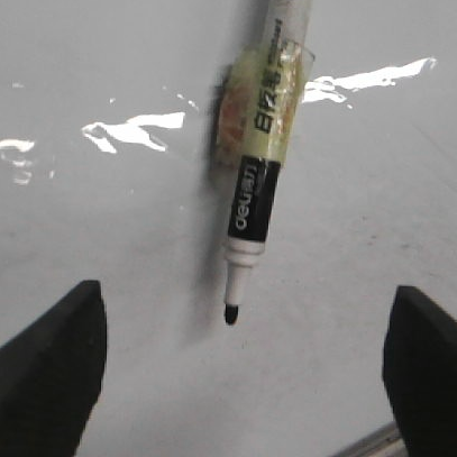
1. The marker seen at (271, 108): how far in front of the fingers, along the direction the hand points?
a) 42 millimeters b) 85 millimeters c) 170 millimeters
b) 85 millimeters
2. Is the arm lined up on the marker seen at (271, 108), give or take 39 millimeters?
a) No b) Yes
b) Yes
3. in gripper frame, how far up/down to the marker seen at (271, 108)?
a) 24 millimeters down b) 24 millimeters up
b) 24 millimeters up
